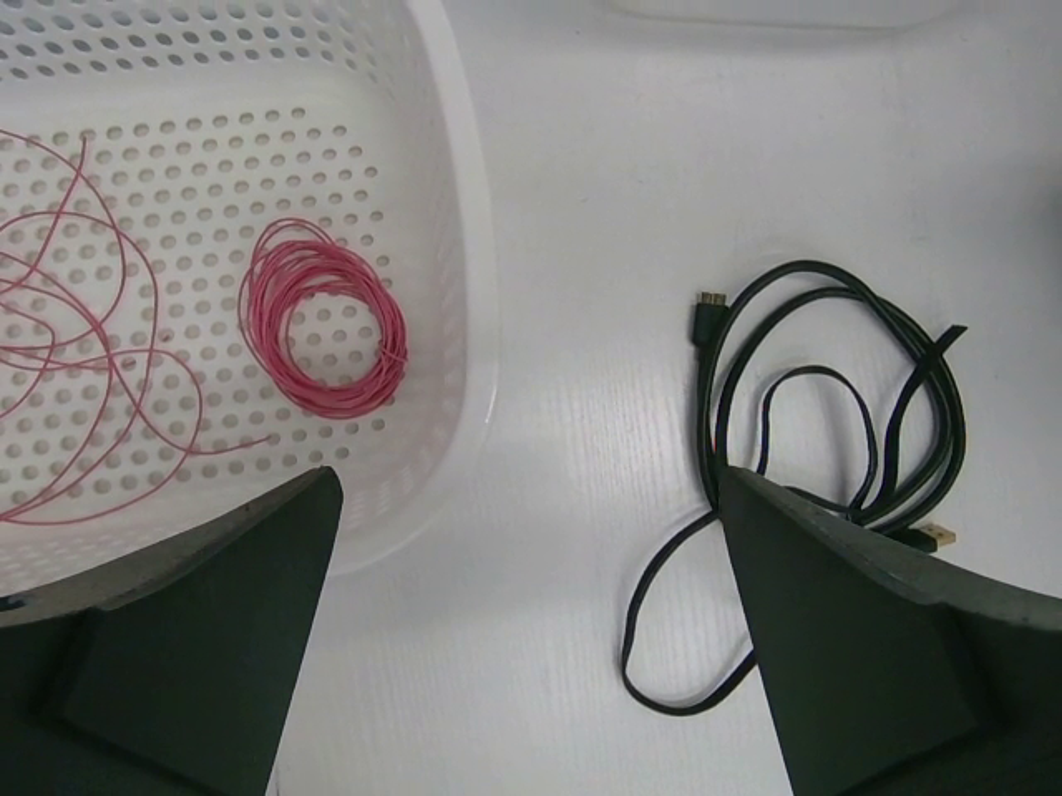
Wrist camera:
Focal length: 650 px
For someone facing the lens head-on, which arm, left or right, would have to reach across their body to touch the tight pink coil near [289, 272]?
left
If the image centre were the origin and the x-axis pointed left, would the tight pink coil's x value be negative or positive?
positive
